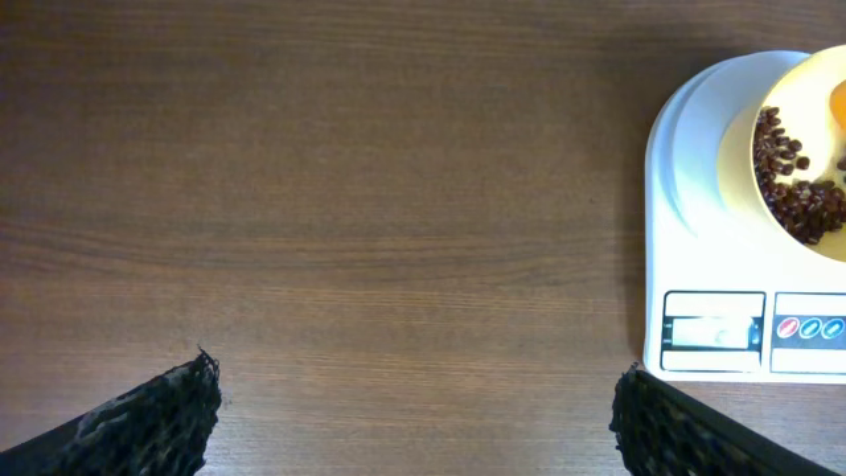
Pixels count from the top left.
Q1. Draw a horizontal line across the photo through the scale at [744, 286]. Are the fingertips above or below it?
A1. The fingertips appear below the scale at [744, 286] in the photo.

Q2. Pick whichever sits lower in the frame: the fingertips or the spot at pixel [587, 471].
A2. In the frame, the spot at pixel [587, 471] appears lower than the fingertips.

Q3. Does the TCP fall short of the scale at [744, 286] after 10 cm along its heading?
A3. yep

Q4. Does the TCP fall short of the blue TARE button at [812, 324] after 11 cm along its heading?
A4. yep

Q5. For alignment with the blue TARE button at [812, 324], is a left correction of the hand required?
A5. nope

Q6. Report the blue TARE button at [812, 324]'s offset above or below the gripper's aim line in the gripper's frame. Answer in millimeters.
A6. Move 105 mm down.

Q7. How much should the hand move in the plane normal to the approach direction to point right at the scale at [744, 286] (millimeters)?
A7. Move 215 mm right and 82 mm down.

